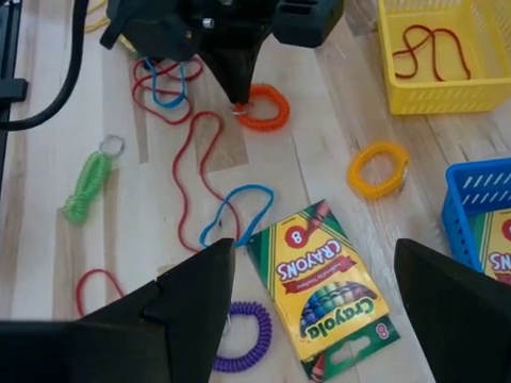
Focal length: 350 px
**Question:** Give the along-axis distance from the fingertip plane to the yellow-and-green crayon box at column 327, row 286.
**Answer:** around 11.5 cm

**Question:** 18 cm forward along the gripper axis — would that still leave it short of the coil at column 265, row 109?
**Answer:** yes

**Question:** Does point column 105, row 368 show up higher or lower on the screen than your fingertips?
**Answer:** lower

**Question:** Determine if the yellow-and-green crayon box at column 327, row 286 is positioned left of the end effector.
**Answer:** no

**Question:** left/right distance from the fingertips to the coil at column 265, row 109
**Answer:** left by 2.6 cm

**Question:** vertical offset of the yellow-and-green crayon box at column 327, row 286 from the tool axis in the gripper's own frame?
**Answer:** down by 9.6 cm

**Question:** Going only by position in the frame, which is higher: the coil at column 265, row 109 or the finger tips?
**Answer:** the coil at column 265, row 109

